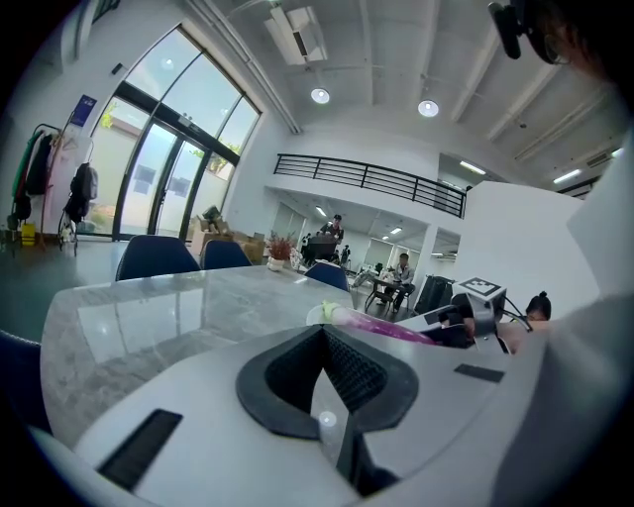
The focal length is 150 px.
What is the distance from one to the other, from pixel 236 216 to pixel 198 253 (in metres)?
1.655

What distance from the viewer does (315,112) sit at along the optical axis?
14.217 feet

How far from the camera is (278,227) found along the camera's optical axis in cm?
624.0

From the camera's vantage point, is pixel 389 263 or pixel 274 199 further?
pixel 389 263

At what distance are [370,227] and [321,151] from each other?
3.678m

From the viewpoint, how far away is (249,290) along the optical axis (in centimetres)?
57.9

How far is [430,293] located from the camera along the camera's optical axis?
2.818 m

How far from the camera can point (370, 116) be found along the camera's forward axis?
3.845 metres

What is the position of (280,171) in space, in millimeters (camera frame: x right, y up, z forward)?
(-1333, 2779, 4753)

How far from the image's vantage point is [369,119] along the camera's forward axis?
3.883 m

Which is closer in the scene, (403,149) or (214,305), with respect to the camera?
(214,305)

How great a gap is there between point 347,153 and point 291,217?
3839 millimetres

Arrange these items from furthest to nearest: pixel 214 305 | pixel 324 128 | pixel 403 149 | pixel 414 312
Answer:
pixel 324 128 → pixel 403 149 → pixel 414 312 → pixel 214 305

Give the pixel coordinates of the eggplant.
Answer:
(381, 327)

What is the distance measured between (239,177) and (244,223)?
1387 mm

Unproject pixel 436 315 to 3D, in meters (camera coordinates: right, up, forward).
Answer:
(0.161, -0.088, 0.167)

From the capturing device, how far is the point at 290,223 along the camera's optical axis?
23.261 ft

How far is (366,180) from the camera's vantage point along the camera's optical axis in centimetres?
403.0
